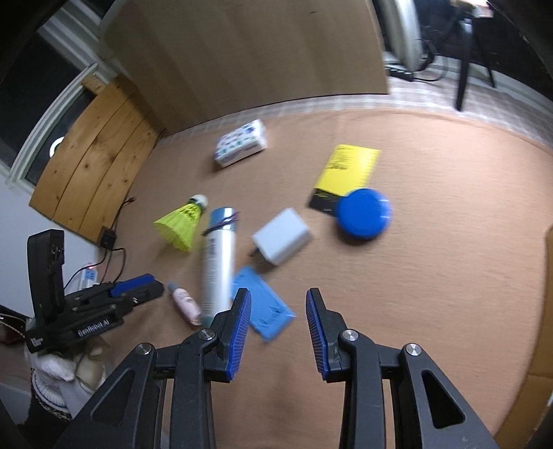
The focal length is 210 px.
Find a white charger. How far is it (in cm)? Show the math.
Position in the image: (282, 240)
Endpoints: (261, 254), (303, 220)
Span in pixels = sqrt((303 - 261)^2 + (254 - 220)^2) = 54 px
Actual span ≈ 4.9 cm
Depth = focal length * actual span / span in pixels = 210 * 4.9 / 54 = 19.1 cm
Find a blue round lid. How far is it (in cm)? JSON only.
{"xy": [363, 214], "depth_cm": 17.9}
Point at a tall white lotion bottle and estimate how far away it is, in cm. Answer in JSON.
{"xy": [219, 256], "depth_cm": 21.8}
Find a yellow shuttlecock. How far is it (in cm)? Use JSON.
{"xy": [180, 225], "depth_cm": 24.9}
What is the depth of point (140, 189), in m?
0.452
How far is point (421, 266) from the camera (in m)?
0.150
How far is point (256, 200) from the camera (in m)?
0.255
